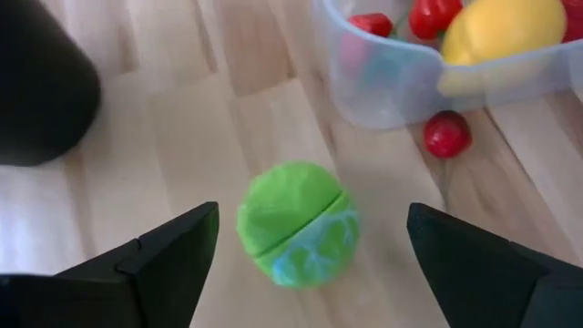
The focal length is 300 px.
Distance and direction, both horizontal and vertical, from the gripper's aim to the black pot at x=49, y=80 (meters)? 0.125 left / 0.047 up
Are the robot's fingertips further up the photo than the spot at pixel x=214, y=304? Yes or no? yes
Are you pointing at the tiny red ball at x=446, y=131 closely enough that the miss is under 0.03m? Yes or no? no
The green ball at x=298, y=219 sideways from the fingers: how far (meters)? 0.008 left
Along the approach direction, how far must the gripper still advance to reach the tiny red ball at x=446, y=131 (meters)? 0.033
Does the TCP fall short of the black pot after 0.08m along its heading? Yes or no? no
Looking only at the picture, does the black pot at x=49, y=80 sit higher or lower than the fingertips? higher
